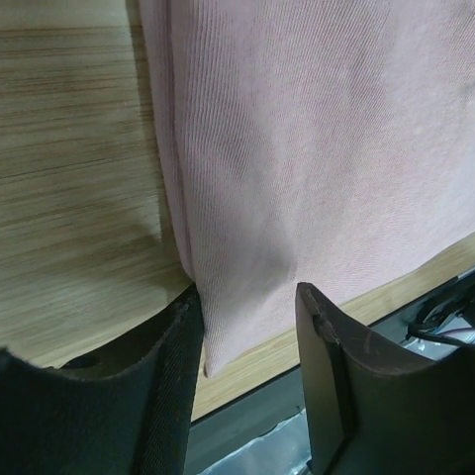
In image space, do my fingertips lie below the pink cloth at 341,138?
Yes.
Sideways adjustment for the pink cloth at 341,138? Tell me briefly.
Roughly 2.9 cm right for the pink cloth at 341,138.
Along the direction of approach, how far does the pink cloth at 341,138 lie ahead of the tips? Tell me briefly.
Approx. 2.0 cm.
